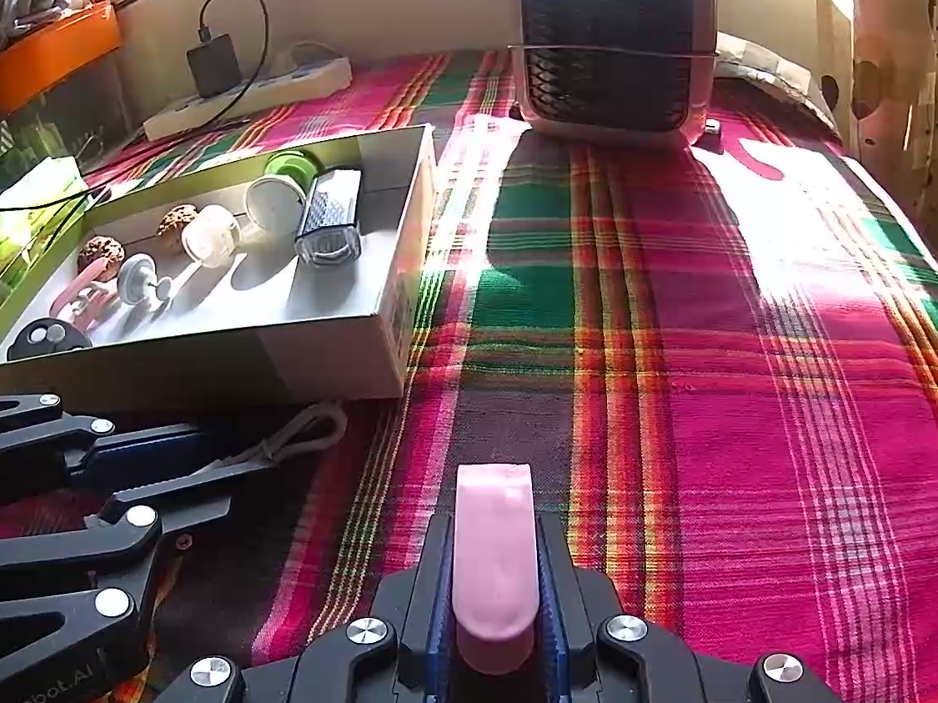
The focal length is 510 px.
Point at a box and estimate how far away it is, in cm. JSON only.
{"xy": [272, 327], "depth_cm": 13.7}
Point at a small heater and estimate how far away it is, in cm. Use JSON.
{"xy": [619, 32], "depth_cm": 21.4}
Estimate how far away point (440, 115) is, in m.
0.333
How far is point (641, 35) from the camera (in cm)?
21.1
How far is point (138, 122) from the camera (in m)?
0.532
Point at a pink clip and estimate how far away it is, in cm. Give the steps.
Position in the image: (494, 586)
Endpoints: (453, 569), (537, 569)
Apparent span = 537 - 453 = 84 px
Actual span ≈ 1.7 cm
Distance from the camera = focal length · actual span / apparent span = 510 · 1.7 / 84 = 10.3 cm
